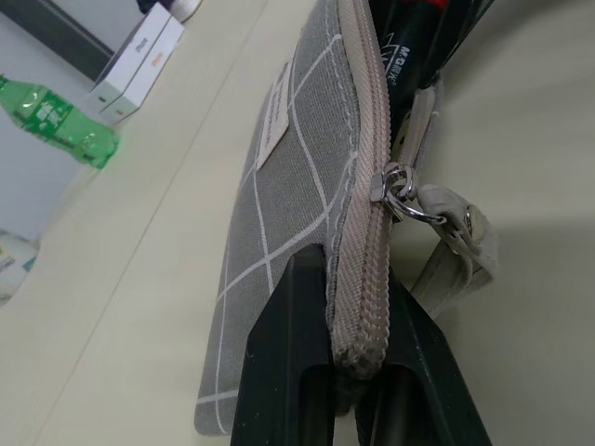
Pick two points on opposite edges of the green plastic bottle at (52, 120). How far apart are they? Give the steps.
Real size ≈ 5.6 cm
Opposite edges: (41, 140), (64, 100)
Apparent size = √((64 − 41)² + (140 − 100)²) = 46 px
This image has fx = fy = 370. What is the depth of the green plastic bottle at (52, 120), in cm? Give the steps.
Distance from the camera = focal length × real size / apparent size = 370 × 5.6 / 46 = 45.0 cm
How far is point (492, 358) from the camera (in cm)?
9.3
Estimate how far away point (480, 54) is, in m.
0.15
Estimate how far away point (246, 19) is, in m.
0.40
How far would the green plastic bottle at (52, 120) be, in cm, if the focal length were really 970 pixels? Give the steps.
Distance from the camera = focal length × real size / apparent size = 970 × 5.6 / 46 = 118.1 cm
